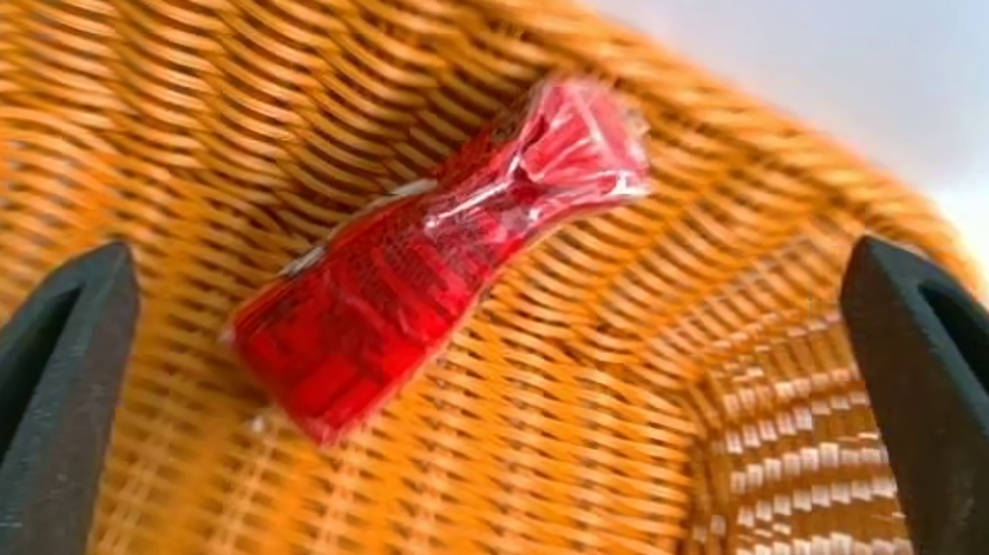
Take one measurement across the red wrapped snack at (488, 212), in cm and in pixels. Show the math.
Real size ≈ 9.3 cm
Edges: (268, 390), (628, 100)
Apparent size = √((628 − 268)² + (390 − 100)²) = 462 px
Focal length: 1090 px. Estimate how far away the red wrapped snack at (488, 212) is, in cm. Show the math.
Distance = focal length × real size ÷ apparent size = 1090 × 9.3 ÷ 462 = 21.9 cm
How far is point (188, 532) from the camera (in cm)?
24.8
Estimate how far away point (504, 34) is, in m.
0.24
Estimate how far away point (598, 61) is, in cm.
24.4
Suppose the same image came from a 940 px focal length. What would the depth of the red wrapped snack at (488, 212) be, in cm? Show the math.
Distance = focal length × real size ÷ apparent size = 940 × 9.3 ÷ 462 = 18.9 cm
